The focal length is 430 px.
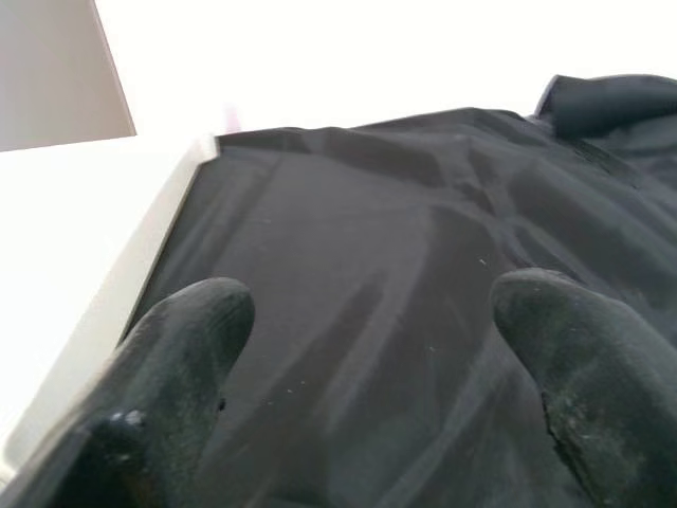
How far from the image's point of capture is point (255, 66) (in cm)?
53.0

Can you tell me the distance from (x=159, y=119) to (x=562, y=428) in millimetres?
622

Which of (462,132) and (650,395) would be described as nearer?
(650,395)

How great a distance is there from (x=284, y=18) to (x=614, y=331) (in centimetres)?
52.9

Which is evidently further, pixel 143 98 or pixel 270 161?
pixel 143 98

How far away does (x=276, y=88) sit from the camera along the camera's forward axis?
0.54 metres

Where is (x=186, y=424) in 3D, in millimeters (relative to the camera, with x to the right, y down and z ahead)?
(-24, 28, 67)

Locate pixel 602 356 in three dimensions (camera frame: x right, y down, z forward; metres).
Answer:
(0.042, 0.017, 0.067)

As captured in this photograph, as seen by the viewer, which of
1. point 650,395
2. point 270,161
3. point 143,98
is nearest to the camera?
point 650,395

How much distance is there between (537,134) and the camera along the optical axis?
1.303 ft

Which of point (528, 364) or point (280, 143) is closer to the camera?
point (528, 364)

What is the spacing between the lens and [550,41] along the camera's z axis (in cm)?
46.8

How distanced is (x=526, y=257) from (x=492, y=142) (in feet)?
0.56

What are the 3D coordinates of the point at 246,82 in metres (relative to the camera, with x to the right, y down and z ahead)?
(-0.116, -0.211, 0.540)

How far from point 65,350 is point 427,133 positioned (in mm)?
356

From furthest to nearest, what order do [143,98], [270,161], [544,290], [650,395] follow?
1. [143,98]
2. [270,161]
3. [544,290]
4. [650,395]

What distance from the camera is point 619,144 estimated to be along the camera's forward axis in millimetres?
353

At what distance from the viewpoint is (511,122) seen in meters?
0.43

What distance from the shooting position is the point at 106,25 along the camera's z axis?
55.0 cm

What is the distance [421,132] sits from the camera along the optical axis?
44.2 cm

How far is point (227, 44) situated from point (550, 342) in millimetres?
550

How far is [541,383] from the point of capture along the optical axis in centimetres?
8.1
